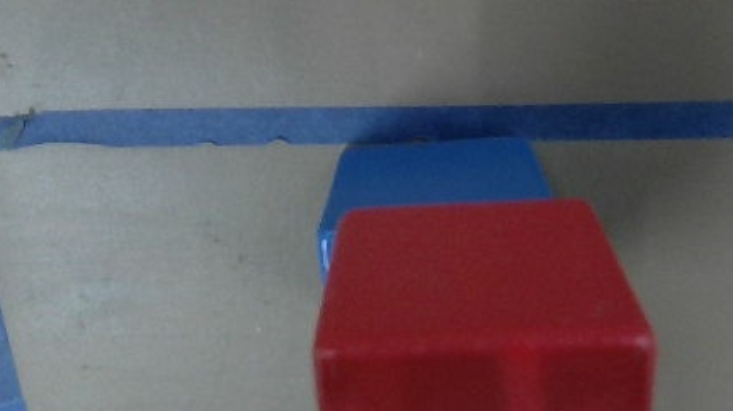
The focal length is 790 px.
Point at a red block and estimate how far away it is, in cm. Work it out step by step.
Pixel: (487, 345)
Edge pixels: (320, 401), (650, 388)
Span in the image = sqrt((650 - 320)**2 + (401 - 388)**2) = 330 px
Actual span ~ 4.9 cm
Distance = focal length * actual span / span in the image = 790 * 4.9 / 330 = 11.7 cm
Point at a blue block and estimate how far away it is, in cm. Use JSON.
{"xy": [487, 170], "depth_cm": 18.0}
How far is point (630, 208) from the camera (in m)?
0.210
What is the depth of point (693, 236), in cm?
21.4
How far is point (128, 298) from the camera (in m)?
0.222
